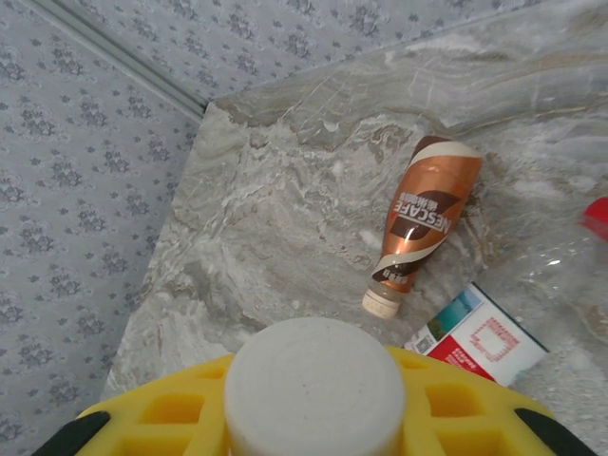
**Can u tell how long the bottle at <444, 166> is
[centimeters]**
16.2 cm

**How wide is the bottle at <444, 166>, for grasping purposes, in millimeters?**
50 mm

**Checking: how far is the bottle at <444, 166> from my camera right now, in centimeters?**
30.3 cm

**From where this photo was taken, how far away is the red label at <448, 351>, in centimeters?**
25.1 cm

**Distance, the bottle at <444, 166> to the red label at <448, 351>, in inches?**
5.7 in

